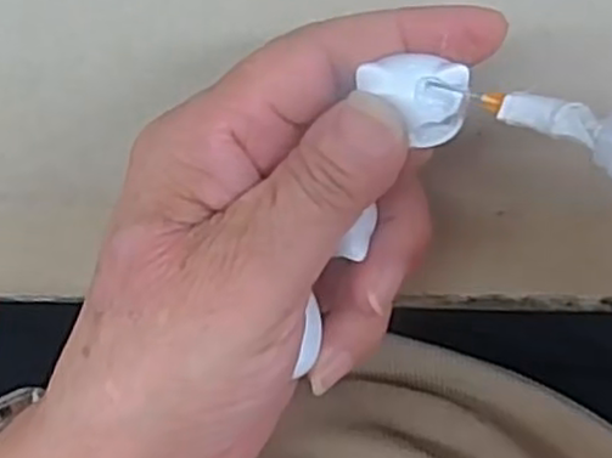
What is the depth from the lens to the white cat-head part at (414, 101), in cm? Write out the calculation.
Opposite edges: (355, 90), (471, 90)
Physical size parallel to the image plane ≈ 2.7 cm
Size in the image = 471 - 355 = 116 px
Focal length ≈ 840 px
Distance from the camera = focal length * physical size / size in the image = 840 * 2.7 / 116 = 19.6 cm
